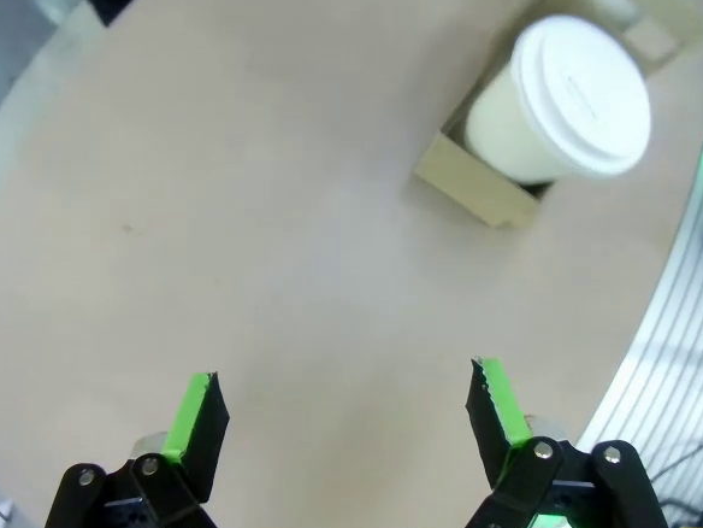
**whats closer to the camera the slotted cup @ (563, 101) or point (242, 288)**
The slotted cup @ (563, 101).

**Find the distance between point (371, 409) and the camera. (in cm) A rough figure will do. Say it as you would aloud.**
Thirty-four centimetres.

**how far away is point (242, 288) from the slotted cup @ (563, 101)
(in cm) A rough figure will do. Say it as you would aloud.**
Twenty-seven centimetres.

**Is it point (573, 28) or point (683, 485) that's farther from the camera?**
Point (683, 485).

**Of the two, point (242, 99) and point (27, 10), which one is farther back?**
Point (27, 10).

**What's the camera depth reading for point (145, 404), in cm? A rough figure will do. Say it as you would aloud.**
Thirty-three centimetres.

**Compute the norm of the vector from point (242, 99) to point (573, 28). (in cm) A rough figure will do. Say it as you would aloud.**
Twenty-eight centimetres.

